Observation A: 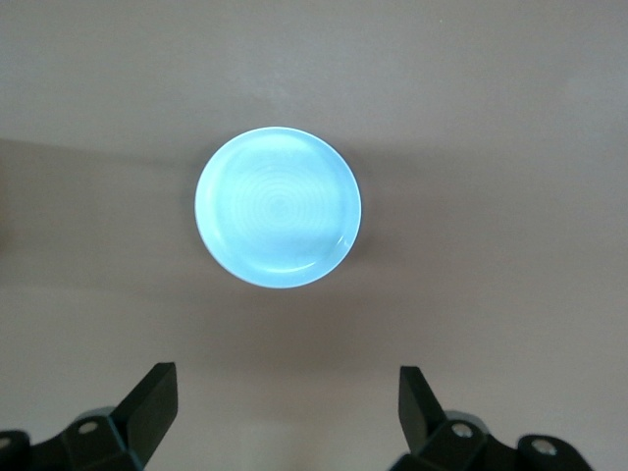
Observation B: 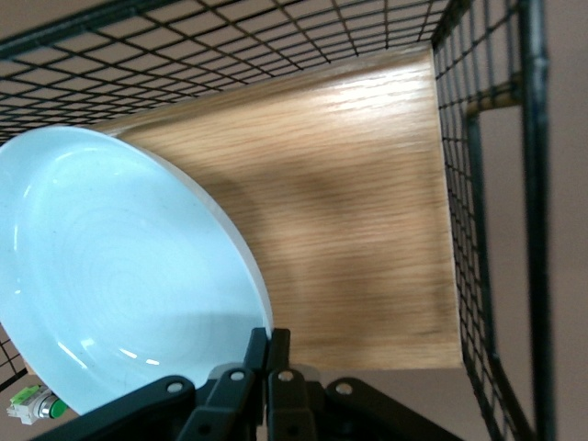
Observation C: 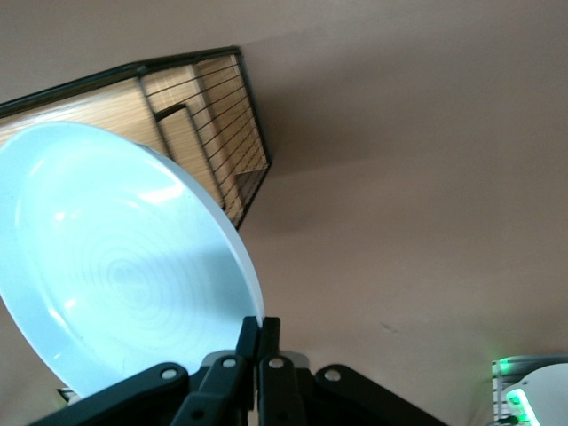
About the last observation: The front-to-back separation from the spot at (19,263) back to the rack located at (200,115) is 11 cm.
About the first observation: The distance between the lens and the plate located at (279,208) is 44 cm.
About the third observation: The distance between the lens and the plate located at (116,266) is 18 cm.
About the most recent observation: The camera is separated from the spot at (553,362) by 59 cm.
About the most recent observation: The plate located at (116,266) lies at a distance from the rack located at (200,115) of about 16 cm.
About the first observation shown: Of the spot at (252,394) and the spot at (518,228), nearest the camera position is the spot at (518,228).
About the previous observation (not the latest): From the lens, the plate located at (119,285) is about 19 cm away.
